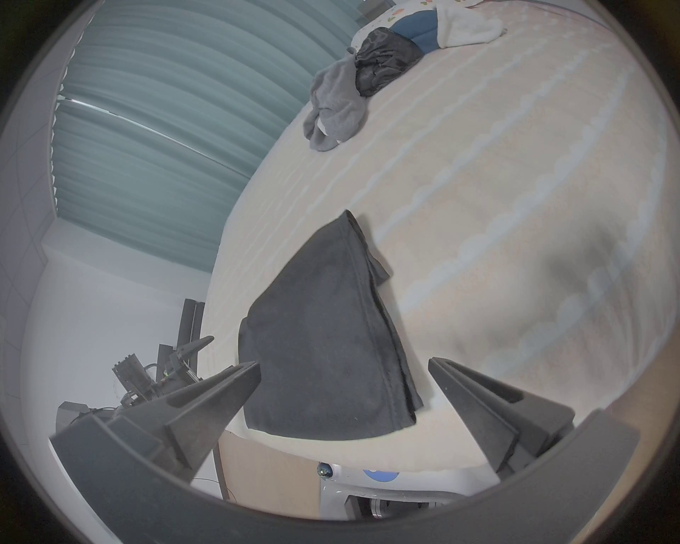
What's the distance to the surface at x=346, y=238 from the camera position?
188 millimeters
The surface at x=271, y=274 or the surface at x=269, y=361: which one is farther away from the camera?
the surface at x=271, y=274
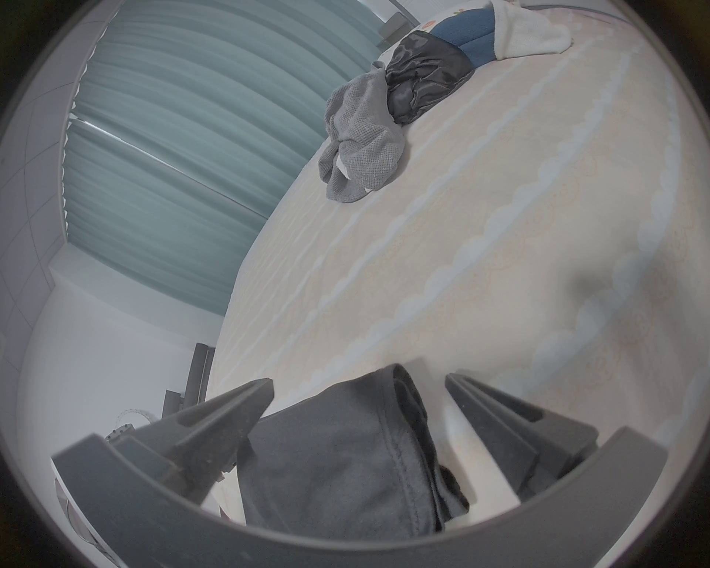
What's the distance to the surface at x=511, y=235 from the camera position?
94 millimeters
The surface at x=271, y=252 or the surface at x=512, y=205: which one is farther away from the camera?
the surface at x=271, y=252
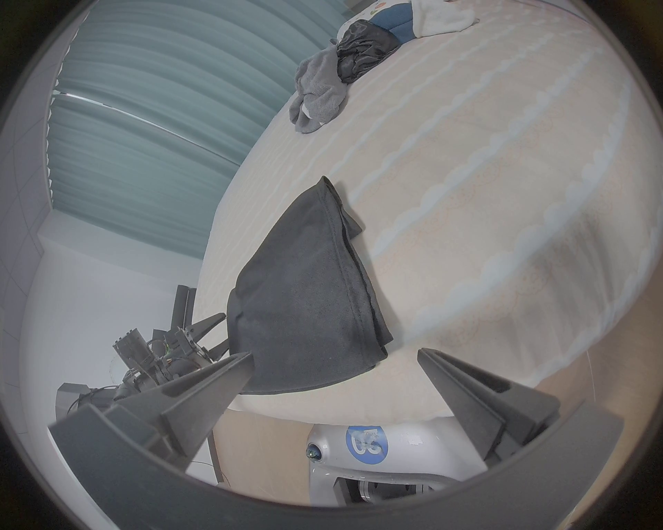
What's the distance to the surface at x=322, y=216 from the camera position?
201 millimeters
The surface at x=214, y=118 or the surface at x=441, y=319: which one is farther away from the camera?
the surface at x=214, y=118
